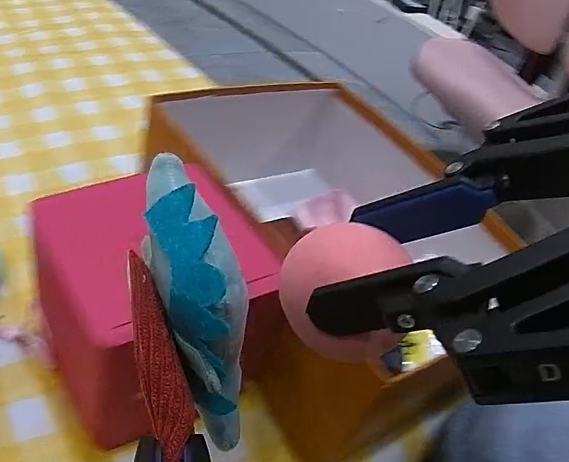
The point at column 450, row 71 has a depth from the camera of 1050 millimetres.
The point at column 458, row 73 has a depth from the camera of 1043 millimetres.
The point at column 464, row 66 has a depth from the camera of 1082 millimetres.
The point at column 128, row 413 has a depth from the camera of 283 millimetres.
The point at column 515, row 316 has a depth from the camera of 113 millimetres.
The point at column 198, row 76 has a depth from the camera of 723 millimetres.
